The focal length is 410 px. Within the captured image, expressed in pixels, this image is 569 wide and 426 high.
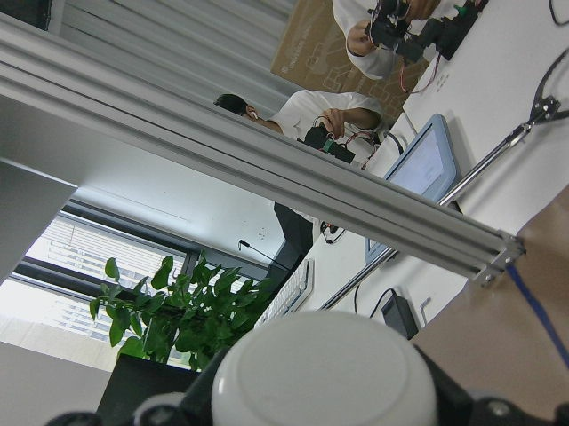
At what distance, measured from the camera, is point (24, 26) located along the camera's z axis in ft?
1.144

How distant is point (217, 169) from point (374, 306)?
1.895 ft

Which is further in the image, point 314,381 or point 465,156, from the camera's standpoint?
point 465,156

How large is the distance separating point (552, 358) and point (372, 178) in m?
0.243

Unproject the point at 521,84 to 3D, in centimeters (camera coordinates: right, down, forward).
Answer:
(39.5, -21.6, 69.2)

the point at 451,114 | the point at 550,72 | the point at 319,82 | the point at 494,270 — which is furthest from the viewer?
the point at 319,82

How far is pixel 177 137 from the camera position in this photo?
0.387 m

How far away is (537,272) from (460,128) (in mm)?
447

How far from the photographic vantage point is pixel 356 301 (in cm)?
95.8

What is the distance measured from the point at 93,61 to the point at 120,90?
3.0cm

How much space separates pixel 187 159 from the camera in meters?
0.402

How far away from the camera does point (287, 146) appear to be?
1.309 ft

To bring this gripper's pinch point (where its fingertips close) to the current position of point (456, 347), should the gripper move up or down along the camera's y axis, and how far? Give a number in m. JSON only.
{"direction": "down", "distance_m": 0.109}

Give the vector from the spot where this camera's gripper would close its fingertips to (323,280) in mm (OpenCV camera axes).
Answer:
(94, 135, 1030)

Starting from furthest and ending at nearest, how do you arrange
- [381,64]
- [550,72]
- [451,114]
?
[381,64]
[451,114]
[550,72]

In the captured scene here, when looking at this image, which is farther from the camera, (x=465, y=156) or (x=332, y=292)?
(x=332, y=292)

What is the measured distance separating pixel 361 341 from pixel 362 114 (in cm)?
135.8

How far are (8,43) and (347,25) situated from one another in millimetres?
1199

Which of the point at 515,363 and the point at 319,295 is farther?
the point at 319,295

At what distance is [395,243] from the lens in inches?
18.10

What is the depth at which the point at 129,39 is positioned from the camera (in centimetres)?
311.2

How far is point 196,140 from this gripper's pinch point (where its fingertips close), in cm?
28.1

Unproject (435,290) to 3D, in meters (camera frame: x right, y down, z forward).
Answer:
(0.255, 0.134, 0.710)

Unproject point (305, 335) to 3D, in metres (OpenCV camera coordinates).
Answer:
(0.006, 0.037, 0.124)

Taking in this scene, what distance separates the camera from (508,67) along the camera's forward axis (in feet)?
2.430

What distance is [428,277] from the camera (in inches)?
29.23

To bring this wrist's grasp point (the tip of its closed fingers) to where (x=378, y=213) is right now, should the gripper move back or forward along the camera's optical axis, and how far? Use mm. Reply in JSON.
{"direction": "forward", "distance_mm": 274}
